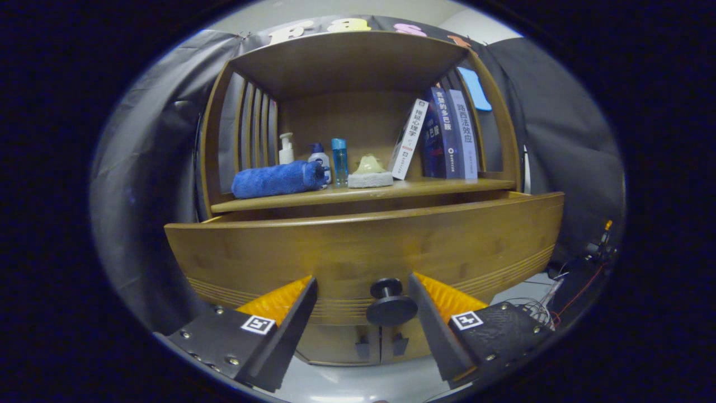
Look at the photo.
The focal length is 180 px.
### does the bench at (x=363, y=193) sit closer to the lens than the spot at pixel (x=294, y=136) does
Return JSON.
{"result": true}

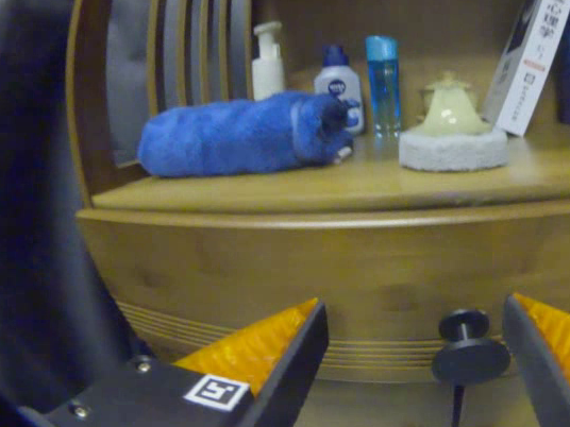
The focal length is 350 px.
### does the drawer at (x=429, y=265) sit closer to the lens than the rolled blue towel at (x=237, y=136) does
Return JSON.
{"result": true}

